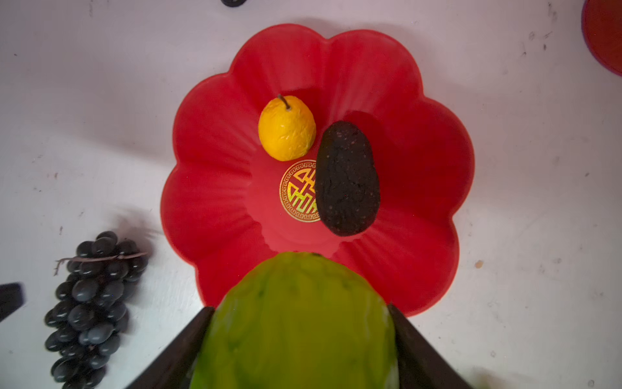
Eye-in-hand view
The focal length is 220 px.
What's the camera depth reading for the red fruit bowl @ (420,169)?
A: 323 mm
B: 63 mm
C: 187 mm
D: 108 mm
C
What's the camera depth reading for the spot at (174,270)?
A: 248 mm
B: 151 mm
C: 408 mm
A
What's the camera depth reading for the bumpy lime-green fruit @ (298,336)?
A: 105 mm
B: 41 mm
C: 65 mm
C
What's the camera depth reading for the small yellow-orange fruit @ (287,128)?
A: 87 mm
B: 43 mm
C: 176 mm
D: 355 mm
C
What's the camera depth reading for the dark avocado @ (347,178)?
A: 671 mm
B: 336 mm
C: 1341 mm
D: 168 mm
D
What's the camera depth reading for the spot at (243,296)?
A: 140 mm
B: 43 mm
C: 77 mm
C
